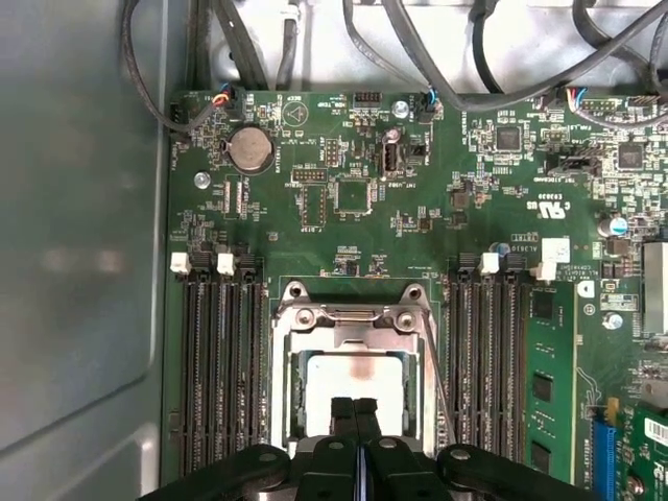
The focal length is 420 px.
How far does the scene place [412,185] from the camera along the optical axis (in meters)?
0.20

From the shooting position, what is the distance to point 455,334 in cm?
19.2

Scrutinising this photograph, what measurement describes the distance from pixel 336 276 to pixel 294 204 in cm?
4.0

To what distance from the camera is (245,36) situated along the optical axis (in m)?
0.21

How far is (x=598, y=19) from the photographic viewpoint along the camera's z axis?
0.21 metres

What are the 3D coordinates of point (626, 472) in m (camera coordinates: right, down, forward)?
(0.125, 0.092, 0.173)

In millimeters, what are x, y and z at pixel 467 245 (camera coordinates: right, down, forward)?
(64, -4, 196)

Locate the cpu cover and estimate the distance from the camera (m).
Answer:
(355, 315), 0.190 m

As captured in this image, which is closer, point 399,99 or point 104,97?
point 104,97

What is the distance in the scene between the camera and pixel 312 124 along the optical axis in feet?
0.65

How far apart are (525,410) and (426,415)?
0.04m

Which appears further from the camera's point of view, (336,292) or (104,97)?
(336,292)

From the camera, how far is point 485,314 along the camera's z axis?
0.19 m

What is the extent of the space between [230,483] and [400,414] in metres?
0.11

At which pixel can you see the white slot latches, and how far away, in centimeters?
(181, 263), 17.9 centimeters

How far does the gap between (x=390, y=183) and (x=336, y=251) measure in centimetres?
4.1

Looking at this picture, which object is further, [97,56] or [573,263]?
[573,263]

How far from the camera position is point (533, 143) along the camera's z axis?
197 mm

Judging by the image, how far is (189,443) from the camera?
0.19 meters
